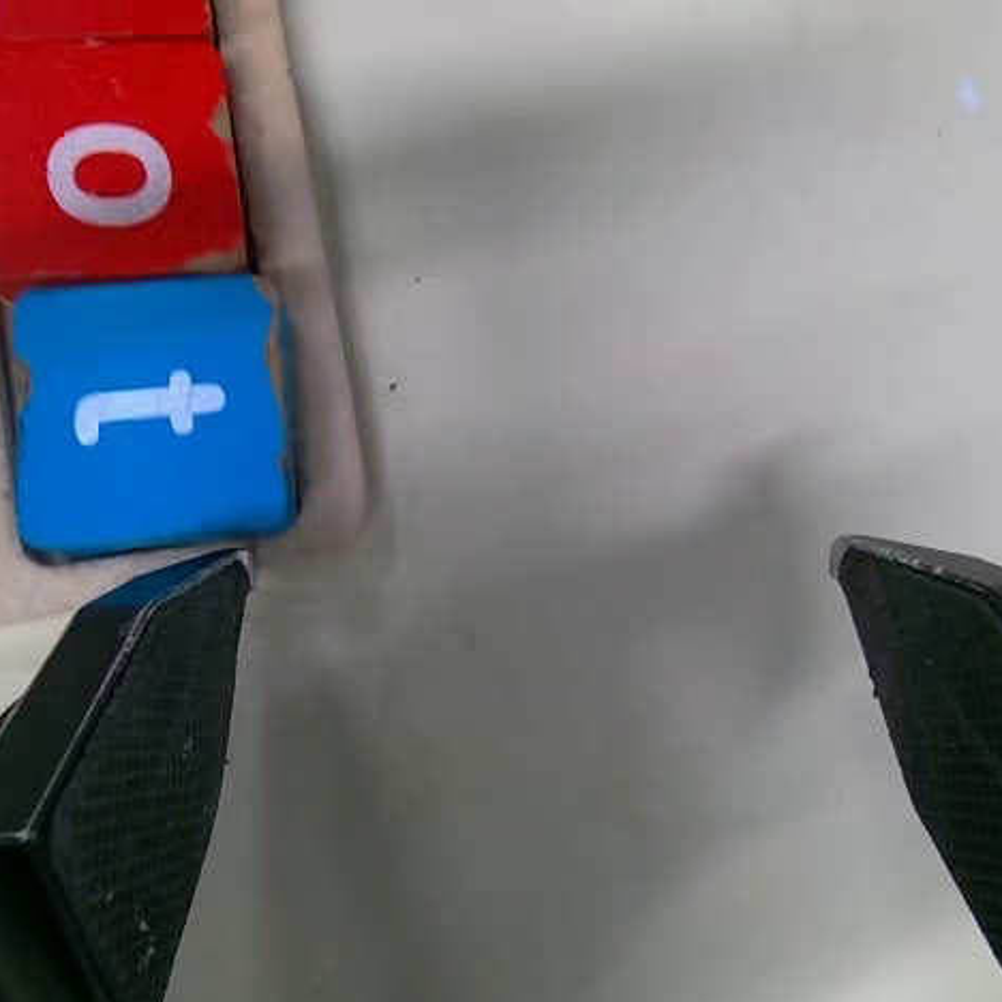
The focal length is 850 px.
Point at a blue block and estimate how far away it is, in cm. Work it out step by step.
Position in the image: (155, 416)
Edge pixels: (18, 425), (285, 406)
Size in the image = sqrt((285 - 18)^2 + (425 - 406)^2) = 268 px
Real size ≈ 3.1 cm
Depth = focal length * real size / size in the image = 850 * 3.1 / 268 = 9.8 cm
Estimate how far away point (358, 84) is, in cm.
14.0
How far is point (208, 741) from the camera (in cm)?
8.5
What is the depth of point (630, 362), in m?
0.15
